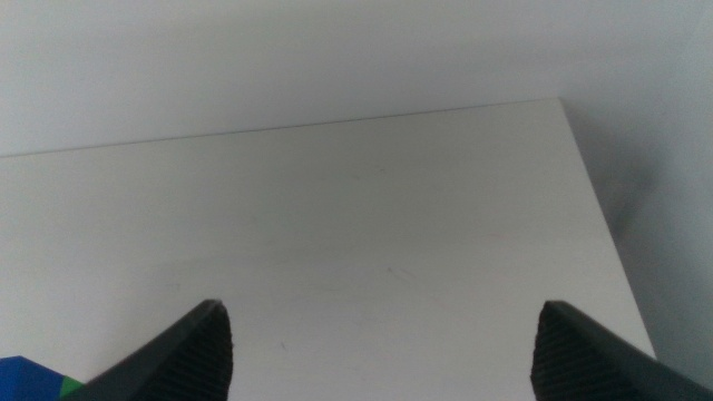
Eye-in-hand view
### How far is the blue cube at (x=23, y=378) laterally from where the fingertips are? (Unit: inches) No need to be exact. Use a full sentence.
The off-center distance of the blue cube at (x=23, y=378) from the gripper centerline is 10 in left.

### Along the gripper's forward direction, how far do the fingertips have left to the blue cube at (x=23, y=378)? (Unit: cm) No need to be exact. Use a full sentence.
In the gripper's forward direction, the gap from the tips to the blue cube at (x=23, y=378) measures 20 cm.

